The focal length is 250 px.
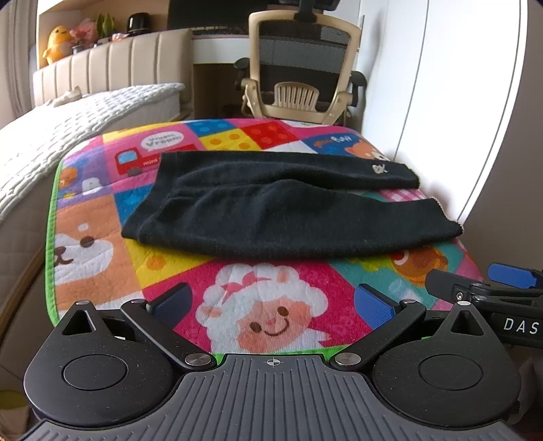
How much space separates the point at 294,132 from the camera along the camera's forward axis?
54.4 centimetres

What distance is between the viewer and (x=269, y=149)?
485 mm

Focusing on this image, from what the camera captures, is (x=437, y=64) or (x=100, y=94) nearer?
(x=437, y=64)

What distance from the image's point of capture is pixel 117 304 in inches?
8.18

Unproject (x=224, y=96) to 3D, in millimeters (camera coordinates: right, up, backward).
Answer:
(-350, 923, -1687)

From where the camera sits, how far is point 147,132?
18.98 inches

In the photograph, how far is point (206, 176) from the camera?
367mm

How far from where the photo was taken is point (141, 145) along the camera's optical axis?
1.443 feet

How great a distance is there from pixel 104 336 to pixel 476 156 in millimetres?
537

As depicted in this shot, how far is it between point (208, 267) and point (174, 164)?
0.681ft

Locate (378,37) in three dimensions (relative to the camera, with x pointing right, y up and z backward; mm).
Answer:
(450, 790, -809)

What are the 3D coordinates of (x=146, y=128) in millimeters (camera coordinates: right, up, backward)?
(-286, 216, -505)

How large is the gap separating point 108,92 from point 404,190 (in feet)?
5.123

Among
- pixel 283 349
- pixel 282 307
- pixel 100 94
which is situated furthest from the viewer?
pixel 100 94

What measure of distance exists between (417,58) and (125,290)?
0.836m

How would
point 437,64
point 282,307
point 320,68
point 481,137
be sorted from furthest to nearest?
1. point 320,68
2. point 437,64
3. point 481,137
4. point 282,307

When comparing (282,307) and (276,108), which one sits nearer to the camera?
(282,307)

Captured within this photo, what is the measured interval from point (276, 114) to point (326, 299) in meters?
0.980

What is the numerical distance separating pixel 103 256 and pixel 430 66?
0.778 metres

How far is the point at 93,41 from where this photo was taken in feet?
3.797

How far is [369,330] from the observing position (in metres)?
0.214

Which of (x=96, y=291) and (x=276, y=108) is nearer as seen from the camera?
(x=96, y=291)

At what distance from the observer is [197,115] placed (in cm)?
148.0
